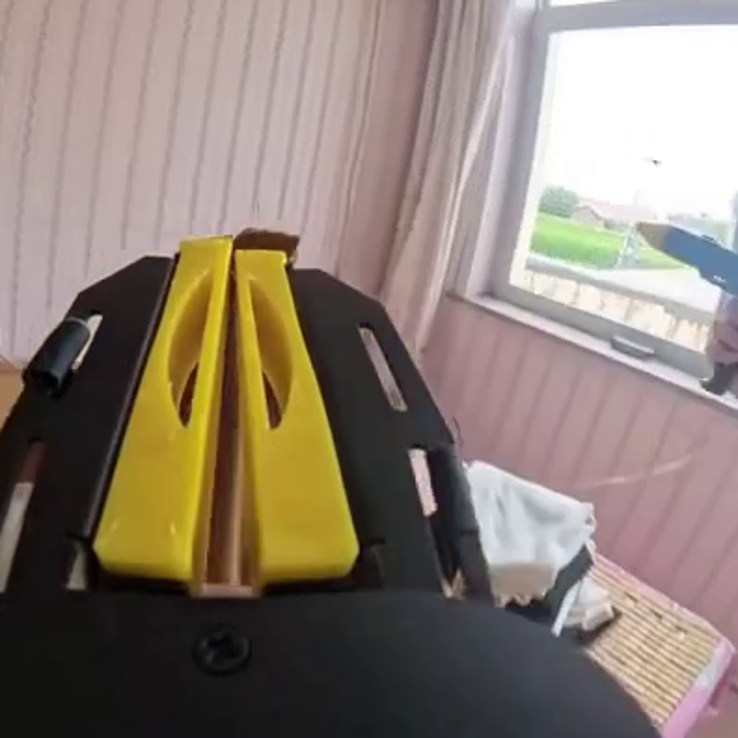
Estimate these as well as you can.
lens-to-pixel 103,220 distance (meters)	1.83
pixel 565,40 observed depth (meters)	2.36
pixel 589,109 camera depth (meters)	2.33
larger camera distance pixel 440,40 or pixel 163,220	pixel 440,40
